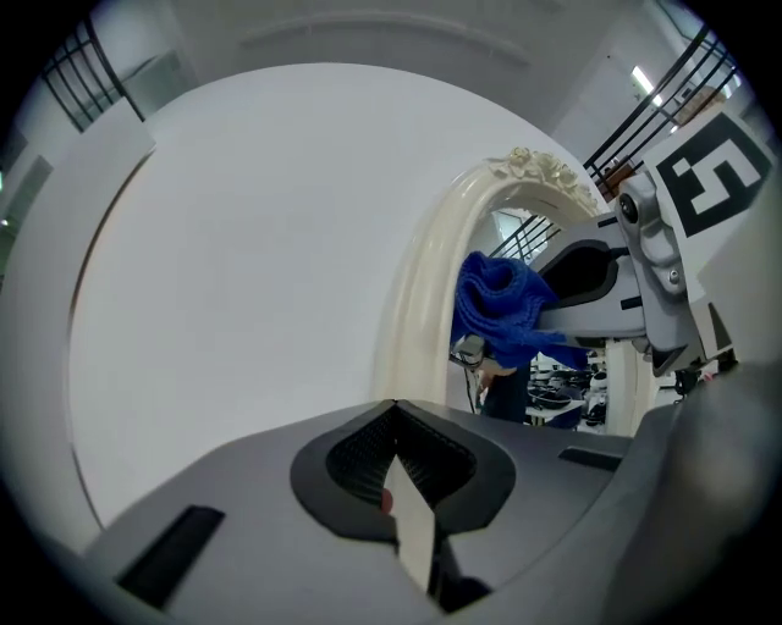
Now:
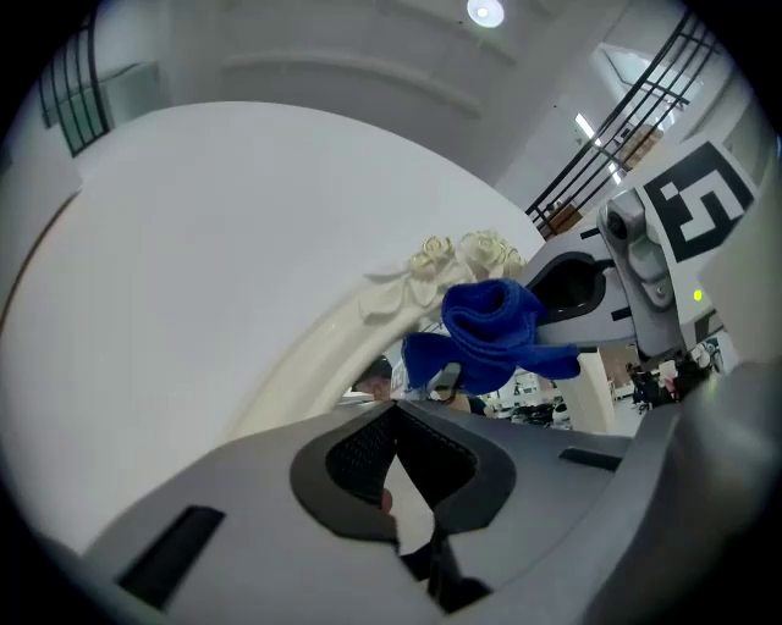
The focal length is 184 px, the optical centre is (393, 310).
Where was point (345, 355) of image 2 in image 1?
[488, 183]
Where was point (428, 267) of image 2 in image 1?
[518, 159]
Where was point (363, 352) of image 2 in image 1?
[496, 184]
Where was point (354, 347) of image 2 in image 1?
[492, 181]
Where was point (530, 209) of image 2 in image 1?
[587, 164]
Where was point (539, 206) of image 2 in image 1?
[595, 163]
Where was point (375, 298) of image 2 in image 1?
[496, 165]
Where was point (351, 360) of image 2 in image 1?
[491, 186]
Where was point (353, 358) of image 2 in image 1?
[492, 185]
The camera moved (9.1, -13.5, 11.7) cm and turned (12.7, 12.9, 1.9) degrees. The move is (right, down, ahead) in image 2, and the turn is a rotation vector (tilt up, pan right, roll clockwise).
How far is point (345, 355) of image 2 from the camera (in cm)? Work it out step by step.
Same point in image 1: (488, 183)
Lens distortion: too large to triangulate
Depth ≈ 10.8 cm
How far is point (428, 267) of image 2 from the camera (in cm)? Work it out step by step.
Same point in image 1: (518, 159)
Lens distortion: too large to triangulate
Depth ≈ 14.6 cm
